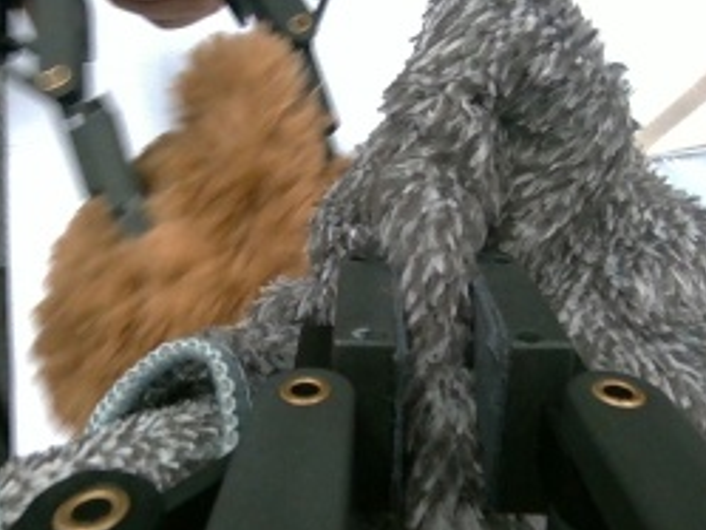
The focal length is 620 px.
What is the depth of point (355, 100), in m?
0.34
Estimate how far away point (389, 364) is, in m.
0.08
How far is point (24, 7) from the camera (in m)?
0.17
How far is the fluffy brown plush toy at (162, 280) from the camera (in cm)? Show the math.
Physical size ≈ 11.1 cm
Opposite edges: (59, 423), (305, 83)
Apparent size = √((305 - 59)² + (423 - 83)²) = 420 px
Depth = focal length × physical size / apparent size = 620 × 11.1 / 420 = 16.4 cm
